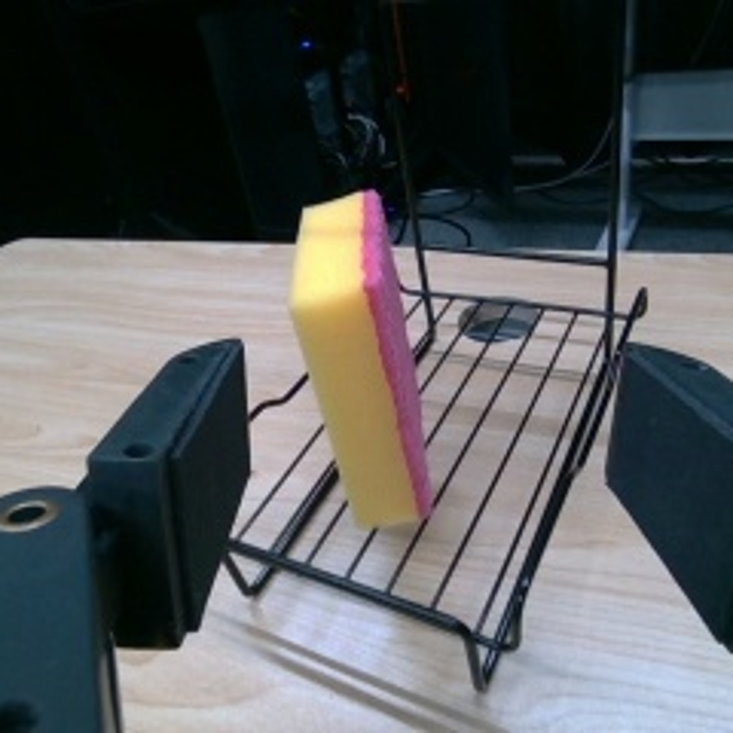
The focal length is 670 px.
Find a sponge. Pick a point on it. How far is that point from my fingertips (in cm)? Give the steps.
Where the fingertips would meet: at (427, 404), depth ~ 11.2 cm
Sponge: at (346, 306), depth ~ 19.9 cm
Ahead = object depth - fingertip depth = 19.9 - 11.2 = 8.7 cm
Right of the fingertips ~ -1.7 cm
Down from the fingertips ~ -2.4 cm
Total distance = sqrt(ahead**2 + right**2 + down**2) = sqrt(8.7**2 + (-1.7)**2 + (-2.4)**2) = 9.2 cm
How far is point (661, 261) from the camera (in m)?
0.42
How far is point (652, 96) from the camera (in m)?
1.39
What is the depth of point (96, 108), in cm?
142.8
